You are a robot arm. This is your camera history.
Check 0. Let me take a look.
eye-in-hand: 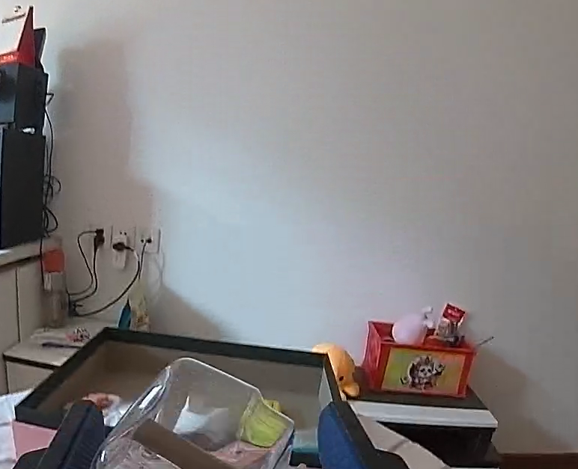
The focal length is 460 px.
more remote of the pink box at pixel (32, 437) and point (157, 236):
point (157, 236)
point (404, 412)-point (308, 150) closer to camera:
point (404, 412)
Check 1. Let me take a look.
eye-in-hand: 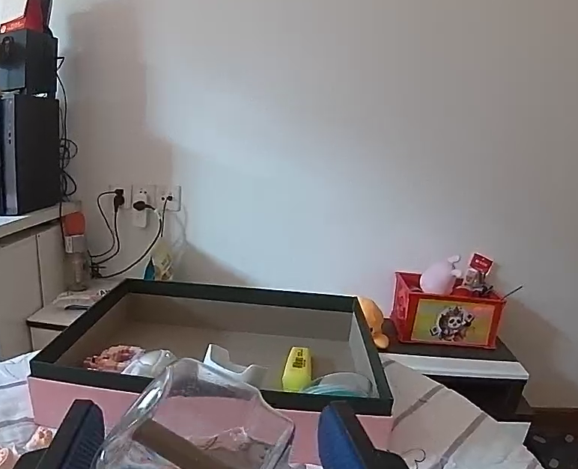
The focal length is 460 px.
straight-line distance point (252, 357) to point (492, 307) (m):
1.1
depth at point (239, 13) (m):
1.4
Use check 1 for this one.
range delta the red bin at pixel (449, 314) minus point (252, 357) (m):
0.8
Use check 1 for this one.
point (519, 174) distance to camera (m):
1.5
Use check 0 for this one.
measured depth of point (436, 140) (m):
1.5
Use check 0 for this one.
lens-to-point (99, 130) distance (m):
1.5
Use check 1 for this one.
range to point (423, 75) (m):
1.4
